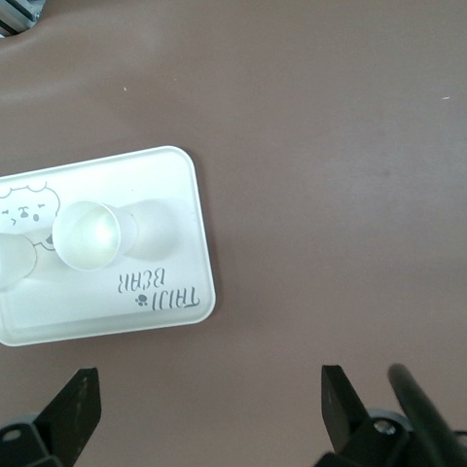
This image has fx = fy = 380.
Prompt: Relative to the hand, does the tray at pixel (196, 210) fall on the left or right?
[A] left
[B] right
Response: [A] left

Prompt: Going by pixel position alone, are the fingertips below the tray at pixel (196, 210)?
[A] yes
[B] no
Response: [A] yes

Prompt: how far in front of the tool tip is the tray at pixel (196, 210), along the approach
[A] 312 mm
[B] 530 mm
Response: [A] 312 mm

